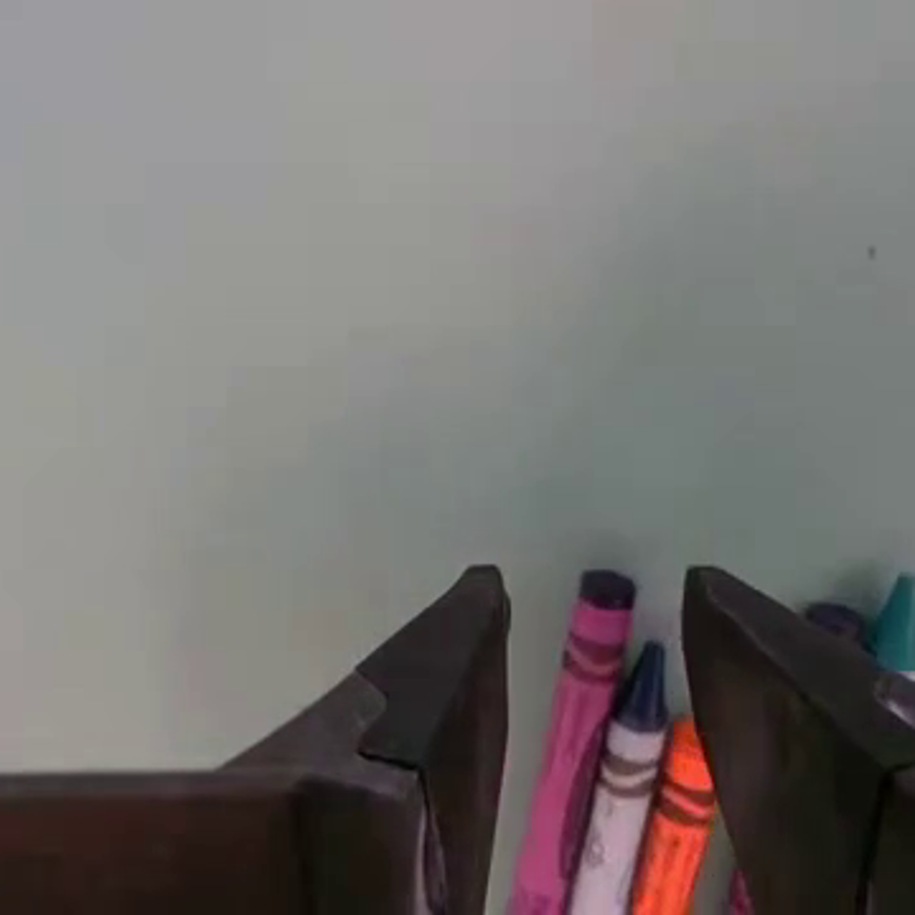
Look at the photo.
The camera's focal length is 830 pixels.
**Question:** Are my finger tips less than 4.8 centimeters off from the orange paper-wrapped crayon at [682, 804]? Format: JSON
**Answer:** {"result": true}

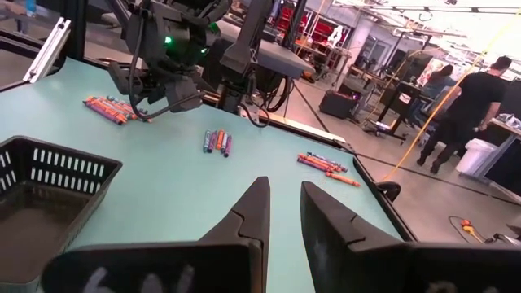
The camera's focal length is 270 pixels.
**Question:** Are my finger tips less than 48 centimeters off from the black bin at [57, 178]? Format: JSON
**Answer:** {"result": true}

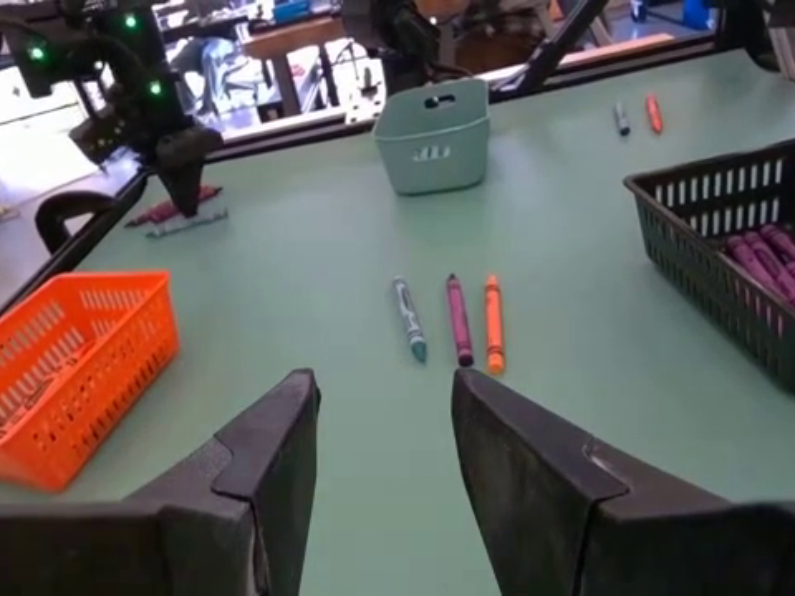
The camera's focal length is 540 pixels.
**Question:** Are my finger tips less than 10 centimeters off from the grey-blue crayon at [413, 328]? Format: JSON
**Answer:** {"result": false}

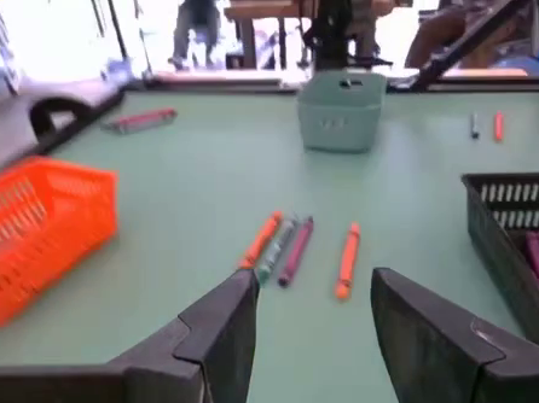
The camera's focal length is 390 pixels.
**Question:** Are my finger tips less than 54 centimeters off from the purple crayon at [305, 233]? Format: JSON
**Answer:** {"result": true}

